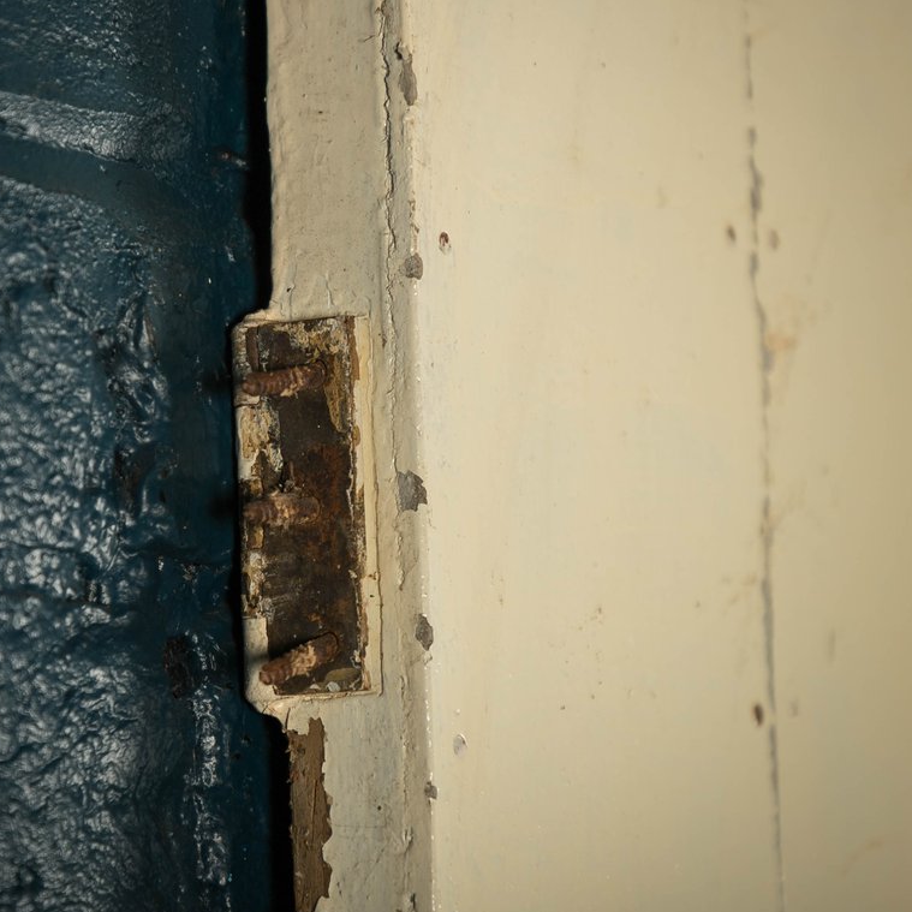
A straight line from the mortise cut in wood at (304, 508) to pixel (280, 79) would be 11.9 cm long.
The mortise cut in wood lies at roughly 47.8 cm from the camera.
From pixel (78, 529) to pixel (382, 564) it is 8.6 cm.
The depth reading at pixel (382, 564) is 47.2 cm.
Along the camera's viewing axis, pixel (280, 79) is 49.6 cm out.
